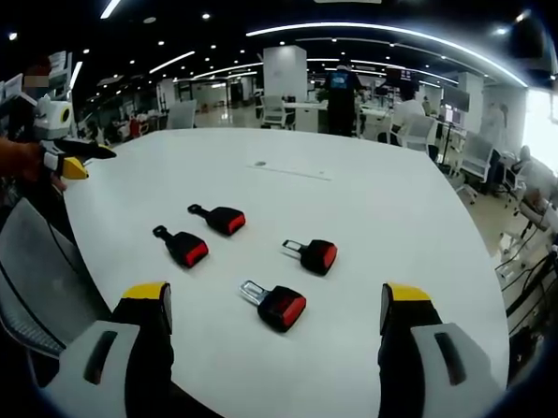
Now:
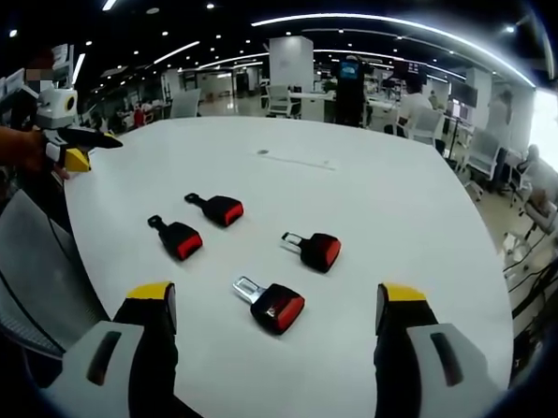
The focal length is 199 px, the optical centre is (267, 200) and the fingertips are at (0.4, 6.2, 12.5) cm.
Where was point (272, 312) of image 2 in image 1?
[277, 311]
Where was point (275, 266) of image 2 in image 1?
[277, 270]
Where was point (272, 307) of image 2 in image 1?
[277, 307]
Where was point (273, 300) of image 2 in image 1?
[277, 301]
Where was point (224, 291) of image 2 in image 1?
[231, 294]
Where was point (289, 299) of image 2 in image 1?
[292, 299]
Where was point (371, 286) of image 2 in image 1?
[367, 287]
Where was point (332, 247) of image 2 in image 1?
[329, 252]
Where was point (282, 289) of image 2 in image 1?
[285, 290]
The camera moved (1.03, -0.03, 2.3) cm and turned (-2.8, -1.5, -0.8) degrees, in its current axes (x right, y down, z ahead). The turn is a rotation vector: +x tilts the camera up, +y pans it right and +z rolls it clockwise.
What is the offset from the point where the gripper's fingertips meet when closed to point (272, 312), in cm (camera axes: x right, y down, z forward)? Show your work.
Same point in image 1: (277, 311)
Lens distortion: large, but it mostly cancels out here
Without the rotation = (277, 311) rotated by (2.8, 1.5, 0.8) degrees = (280, 299)
Shift in y = 299 − 312 = -13 px
Pixels from centre = 299 − 200 = 99 px
Depth = (focal length × move down − pixels from centre × move ahead) / shift = (199 × (-0.03) − 99 × 2.3) / (-13) = (-5.97 − 227.7) / (-13) = -233.67 / (-13) = 18.0 cm
Right of the camera ≈ 0.5 cm
Down from the camera ≈ 11.4 cm
From the fingertips = (right, down, depth) − fingertips = (0.5, 11.4, 18.0) − (0.4, 6.2, 12.5) = (0.1, 5.2, 5.5) cm
Between the fingers? no
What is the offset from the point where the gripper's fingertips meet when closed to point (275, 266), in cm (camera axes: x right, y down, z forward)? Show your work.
Same point in image 1: (277, 270)
Lens distortion: small
Without the rotation = (277, 270) rotated by (2.8, 1.5, 0.8) degrees = (281, 260)
Shift in x = 281 − 275 = 6 px, too small to triangulate
Depth ≈ 27.9 cm
Right of the camera ≈ 1.2 cm
Down from the camera ≈ 9.6 cm
From the fingertips = (right, down, depth) − fingertips = (1.2, 9.6, 27.9) − (0.4, 6.2, 12.5) = (0.8, 3.4, 15.4) cm
Between the fingers? no
